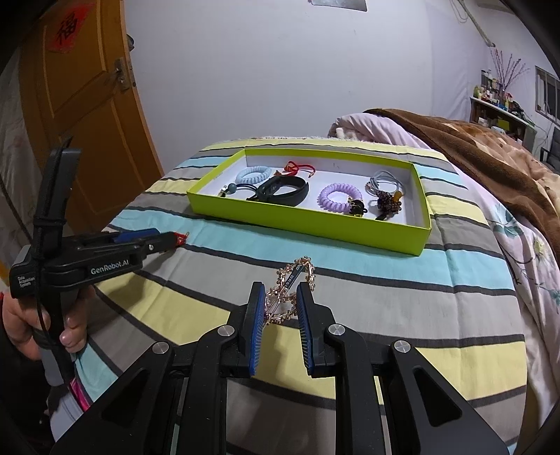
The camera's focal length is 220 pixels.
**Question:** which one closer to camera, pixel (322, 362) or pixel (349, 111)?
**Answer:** Pixel (322, 362)

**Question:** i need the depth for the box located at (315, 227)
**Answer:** 0.203 metres

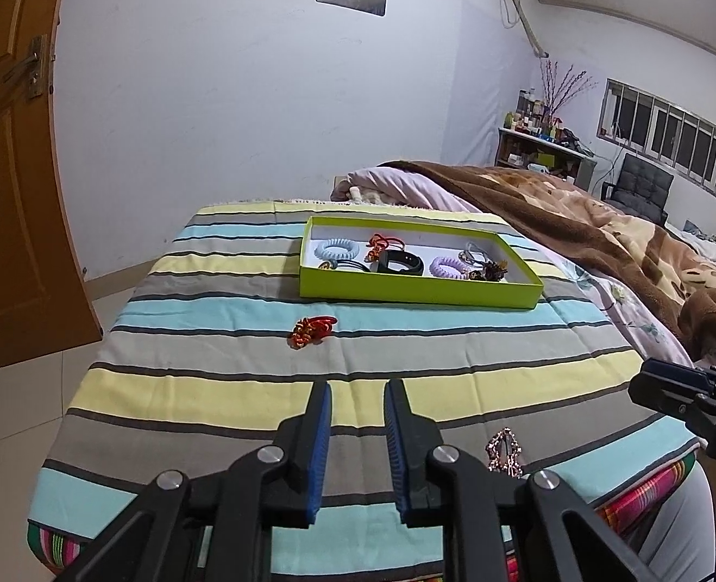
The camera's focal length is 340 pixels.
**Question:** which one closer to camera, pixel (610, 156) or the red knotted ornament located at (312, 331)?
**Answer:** The red knotted ornament located at (312, 331)

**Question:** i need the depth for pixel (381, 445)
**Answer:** 0.201 metres

